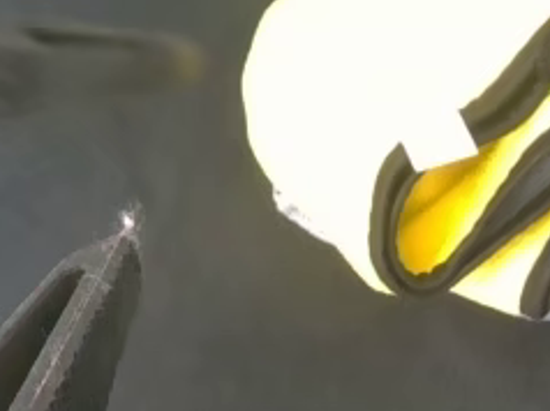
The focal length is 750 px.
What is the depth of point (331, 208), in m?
0.309
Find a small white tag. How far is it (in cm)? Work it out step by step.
Position in the image: (437, 137)
Opposite edges: (404, 148), (466, 129)
Size in the image = √((466 − 404)² + (148 − 129)²) = 65 px
True size ≈ 2.4 cm
Distance = focal length × true size ÷ size in the image = 750 × 2.4 ÷ 65 = 27.7 cm
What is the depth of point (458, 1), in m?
0.282
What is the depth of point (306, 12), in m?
0.295
